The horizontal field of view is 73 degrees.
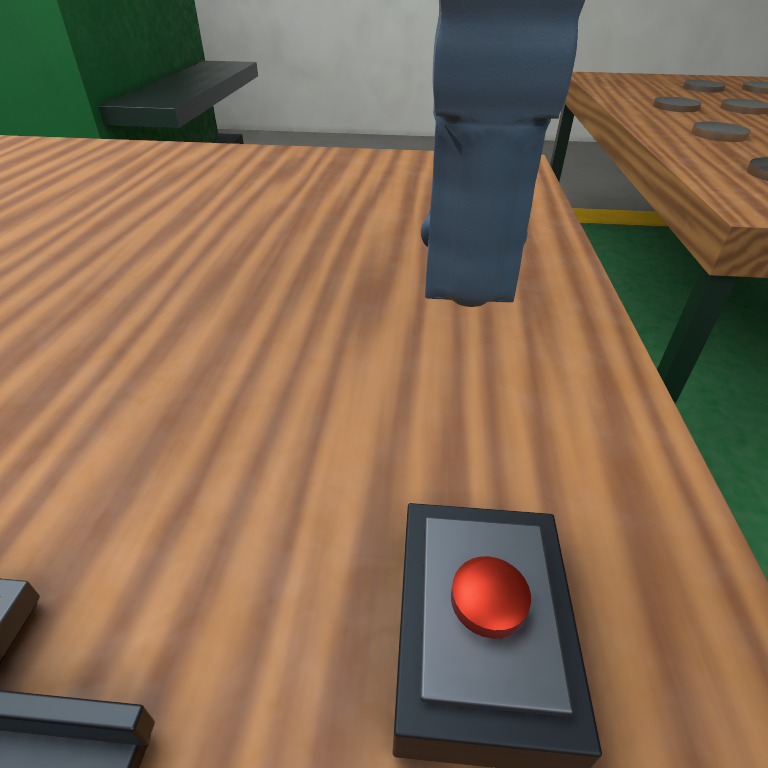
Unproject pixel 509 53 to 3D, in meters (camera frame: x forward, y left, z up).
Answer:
(0.144, -0.035, 0.092)

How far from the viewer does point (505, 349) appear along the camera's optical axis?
1.840 ft

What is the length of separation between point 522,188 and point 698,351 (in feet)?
4.668

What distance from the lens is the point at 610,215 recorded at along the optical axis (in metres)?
3.166

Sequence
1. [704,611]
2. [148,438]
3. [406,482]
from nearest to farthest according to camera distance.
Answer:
[704,611], [406,482], [148,438]

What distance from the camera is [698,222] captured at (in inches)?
50.05

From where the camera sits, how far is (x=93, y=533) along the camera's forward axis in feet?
1.239

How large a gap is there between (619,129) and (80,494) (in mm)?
2051

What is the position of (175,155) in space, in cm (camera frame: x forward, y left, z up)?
(108.6, 43.8, 48.0)

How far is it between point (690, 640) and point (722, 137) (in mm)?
1867

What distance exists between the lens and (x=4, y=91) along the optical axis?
2.240m

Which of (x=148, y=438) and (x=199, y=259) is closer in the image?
(x=148, y=438)

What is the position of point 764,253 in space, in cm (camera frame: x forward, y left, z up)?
(116.6, -85.7, 29.4)

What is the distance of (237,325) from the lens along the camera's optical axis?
1.940 feet

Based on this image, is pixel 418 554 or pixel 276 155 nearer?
pixel 418 554

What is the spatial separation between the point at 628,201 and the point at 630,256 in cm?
88.7

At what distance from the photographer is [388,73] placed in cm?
431.0

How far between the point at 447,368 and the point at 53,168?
0.949 meters

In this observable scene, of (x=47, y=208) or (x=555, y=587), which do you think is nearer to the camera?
(x=555, y=587)

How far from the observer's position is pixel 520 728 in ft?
0.832

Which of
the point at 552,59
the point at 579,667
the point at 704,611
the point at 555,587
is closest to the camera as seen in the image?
the point at 552,59

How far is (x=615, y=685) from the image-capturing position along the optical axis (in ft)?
0.992

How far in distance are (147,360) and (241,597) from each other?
0.981 ft
